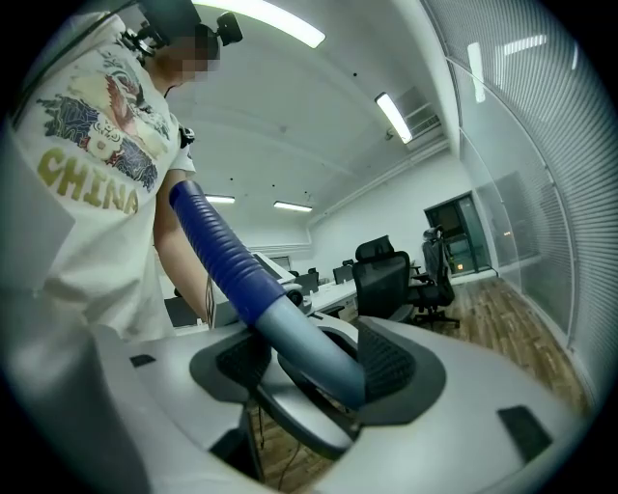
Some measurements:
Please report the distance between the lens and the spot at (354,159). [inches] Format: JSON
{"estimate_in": 137.4}
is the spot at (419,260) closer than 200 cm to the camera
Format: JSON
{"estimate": false}
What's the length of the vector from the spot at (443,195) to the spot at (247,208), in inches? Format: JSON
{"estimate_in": 217.6}
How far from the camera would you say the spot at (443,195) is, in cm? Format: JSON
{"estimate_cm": 265.0}
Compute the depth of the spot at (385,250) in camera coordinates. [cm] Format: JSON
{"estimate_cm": 114.4}
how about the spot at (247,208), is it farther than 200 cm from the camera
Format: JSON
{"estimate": true}
